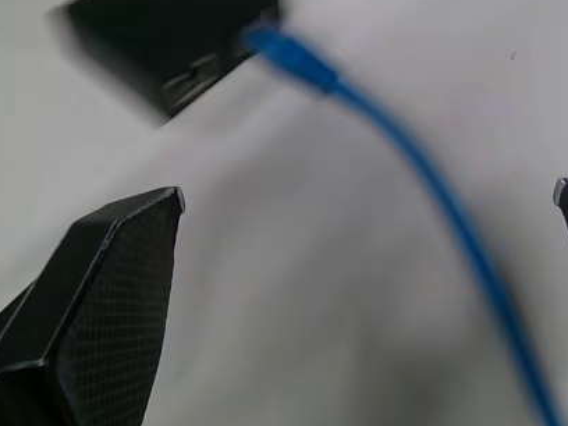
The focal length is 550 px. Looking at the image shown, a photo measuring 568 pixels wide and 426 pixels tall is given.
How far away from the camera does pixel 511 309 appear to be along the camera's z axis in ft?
0.458

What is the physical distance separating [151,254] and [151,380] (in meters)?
0.019

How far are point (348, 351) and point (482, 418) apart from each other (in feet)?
0.114

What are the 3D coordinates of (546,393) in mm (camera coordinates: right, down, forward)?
(63, 43, 130)

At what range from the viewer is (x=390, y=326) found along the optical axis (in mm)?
139

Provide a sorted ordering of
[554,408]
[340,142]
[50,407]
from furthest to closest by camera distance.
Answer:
[340,142] → [554,408] → [50,407]

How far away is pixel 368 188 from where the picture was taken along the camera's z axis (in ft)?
0.515

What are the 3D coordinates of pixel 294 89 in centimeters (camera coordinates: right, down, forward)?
(0.4, -4.0, 17.8)

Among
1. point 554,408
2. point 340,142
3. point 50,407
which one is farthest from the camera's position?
point 340,142

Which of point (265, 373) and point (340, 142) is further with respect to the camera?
point (340, 142)

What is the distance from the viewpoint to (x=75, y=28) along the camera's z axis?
17.3cm

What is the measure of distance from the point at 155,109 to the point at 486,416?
0.127 metres

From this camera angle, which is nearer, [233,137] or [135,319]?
[135,319]

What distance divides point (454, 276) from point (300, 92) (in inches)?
3.01

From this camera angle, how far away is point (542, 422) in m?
0.127

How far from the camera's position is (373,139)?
0.166 metres

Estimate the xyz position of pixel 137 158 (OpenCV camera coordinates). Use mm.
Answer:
(-44, -17, 167)

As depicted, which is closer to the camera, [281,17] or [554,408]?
[554,408]

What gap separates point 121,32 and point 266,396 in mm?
114

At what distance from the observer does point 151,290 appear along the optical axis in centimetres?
8.6

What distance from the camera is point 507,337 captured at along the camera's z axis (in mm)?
137

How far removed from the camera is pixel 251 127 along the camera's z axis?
0.171 meters
